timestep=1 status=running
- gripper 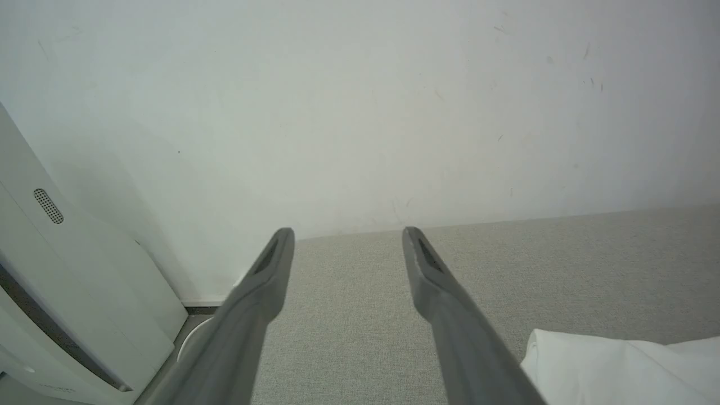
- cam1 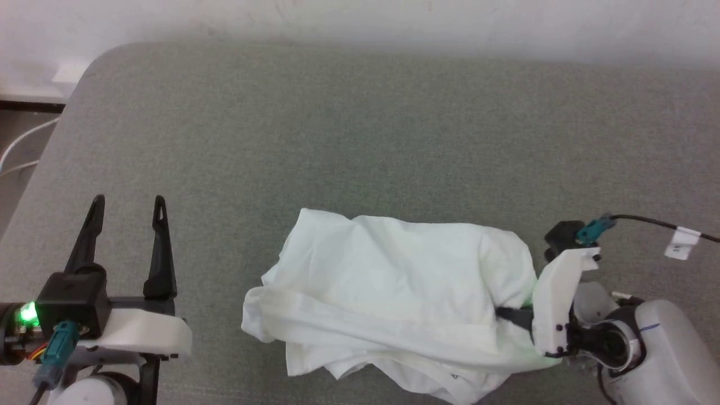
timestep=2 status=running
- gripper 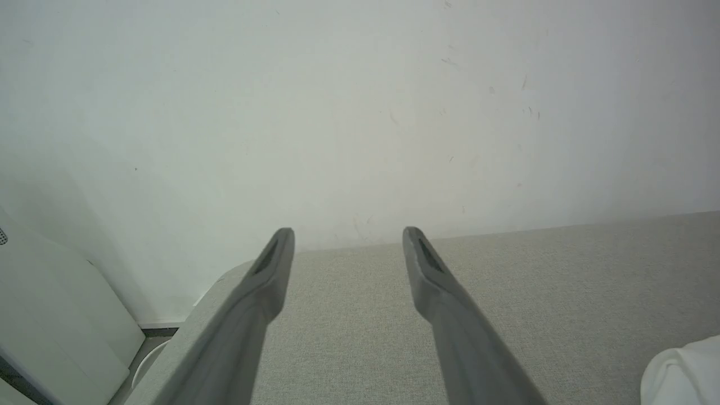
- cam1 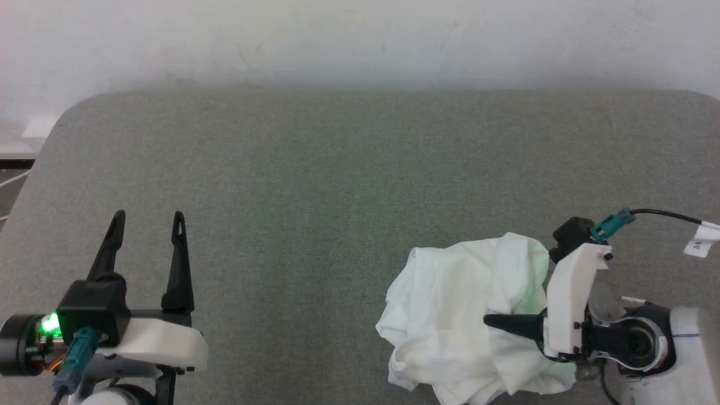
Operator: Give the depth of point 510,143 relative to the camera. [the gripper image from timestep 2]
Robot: 22.3 inches
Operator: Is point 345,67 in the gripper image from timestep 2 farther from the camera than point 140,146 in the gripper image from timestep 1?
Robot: Nope
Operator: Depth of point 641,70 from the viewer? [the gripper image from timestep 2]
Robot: 19.6 inches
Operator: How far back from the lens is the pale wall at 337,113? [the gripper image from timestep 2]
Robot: 22.6 inches
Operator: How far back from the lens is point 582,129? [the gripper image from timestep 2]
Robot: 21.4 inches
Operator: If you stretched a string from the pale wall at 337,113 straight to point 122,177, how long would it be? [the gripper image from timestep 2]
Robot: 21.3 inches
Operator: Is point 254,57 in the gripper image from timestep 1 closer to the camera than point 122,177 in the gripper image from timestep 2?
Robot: Yep
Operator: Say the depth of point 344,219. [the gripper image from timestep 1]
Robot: 26.6 inches
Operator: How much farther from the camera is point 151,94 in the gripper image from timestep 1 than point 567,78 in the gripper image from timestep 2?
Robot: 3.5 inches
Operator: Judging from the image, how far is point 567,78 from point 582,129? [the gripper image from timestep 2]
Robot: 4.3 inches
